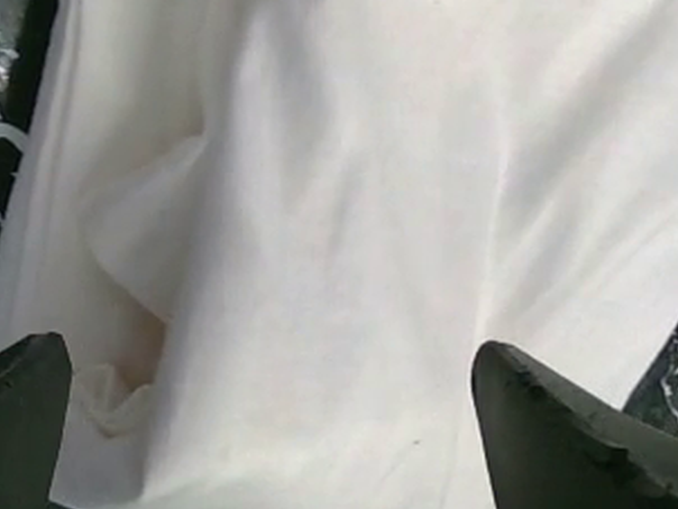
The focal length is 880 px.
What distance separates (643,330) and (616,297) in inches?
1.54

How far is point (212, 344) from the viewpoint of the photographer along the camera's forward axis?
7.10 inches

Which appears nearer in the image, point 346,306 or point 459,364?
point 346,306

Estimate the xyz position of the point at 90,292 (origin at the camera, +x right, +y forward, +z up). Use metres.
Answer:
(-0.058, 0.202, -0.009)

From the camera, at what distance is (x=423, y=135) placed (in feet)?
0.72

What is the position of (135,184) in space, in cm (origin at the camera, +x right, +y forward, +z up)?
(-4.5, 19.1, 1.5)

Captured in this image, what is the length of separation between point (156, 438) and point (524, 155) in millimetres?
141

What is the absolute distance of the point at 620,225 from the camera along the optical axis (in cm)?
28.0

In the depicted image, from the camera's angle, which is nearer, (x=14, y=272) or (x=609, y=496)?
(x=609, y=496)

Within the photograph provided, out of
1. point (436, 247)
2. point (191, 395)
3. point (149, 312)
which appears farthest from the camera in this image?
point (436, 247)

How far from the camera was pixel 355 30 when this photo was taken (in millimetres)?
189

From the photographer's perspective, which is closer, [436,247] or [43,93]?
[43,93]

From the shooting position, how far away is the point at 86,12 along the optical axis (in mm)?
189

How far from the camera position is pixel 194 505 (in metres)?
0.19

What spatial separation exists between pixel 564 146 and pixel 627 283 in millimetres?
64

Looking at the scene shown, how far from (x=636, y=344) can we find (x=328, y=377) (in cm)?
16.8

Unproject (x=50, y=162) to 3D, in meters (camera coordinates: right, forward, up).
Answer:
(-0.066, 0.195, 0.021)

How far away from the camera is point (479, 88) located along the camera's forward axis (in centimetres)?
23.1

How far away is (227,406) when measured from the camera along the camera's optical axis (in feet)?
0.61

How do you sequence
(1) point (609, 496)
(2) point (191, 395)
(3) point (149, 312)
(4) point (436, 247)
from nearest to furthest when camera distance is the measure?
(1) point (609, 496) < (2) point (191, 395) < (3) point (149, 312) < (4) point (436, 247)

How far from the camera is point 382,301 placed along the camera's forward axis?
0.23m

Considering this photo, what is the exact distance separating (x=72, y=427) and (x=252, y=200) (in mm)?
66

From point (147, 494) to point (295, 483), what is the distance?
0.142ft
